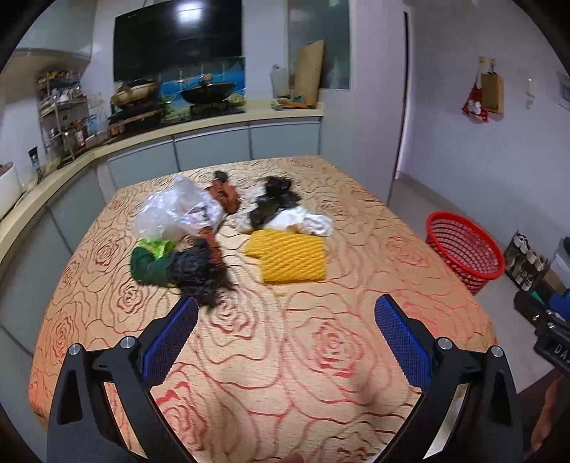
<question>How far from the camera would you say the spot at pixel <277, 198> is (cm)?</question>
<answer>30.7 centimetres.</answer>
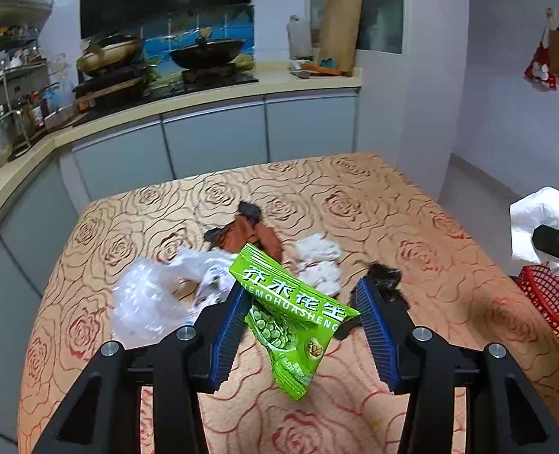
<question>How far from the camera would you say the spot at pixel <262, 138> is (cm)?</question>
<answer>92.5 centimetres.</answer>
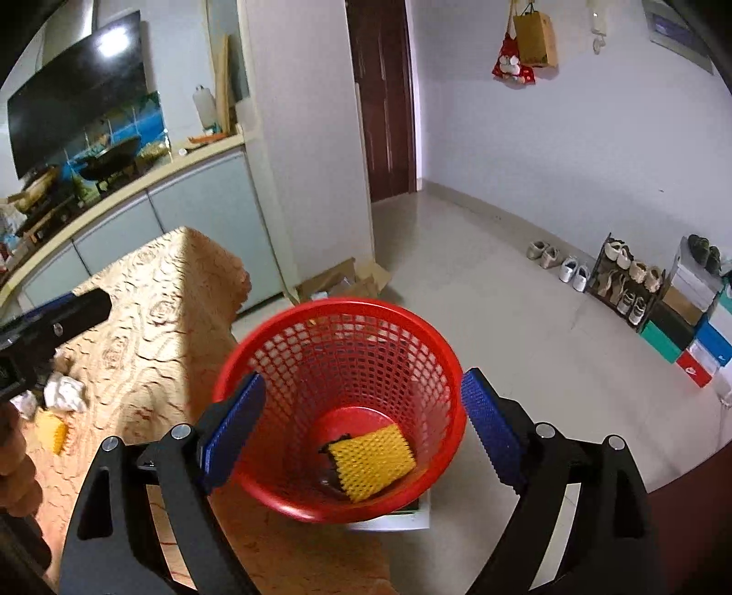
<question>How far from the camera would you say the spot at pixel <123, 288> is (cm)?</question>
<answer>34.3 centimetres.</answer>
